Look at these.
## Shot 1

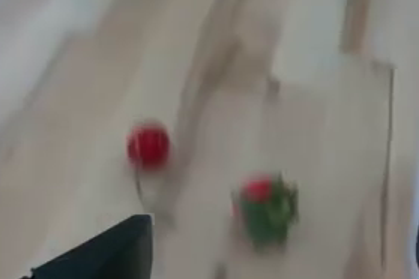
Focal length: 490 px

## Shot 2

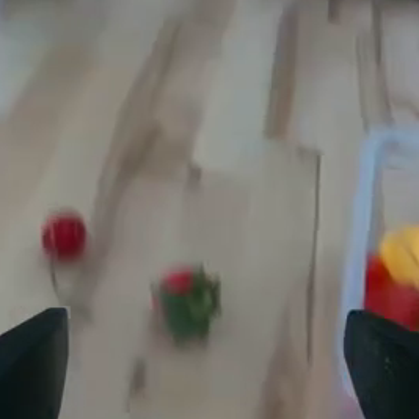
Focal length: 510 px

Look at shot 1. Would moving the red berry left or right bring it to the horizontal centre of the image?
Right
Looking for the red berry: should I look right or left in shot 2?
Left
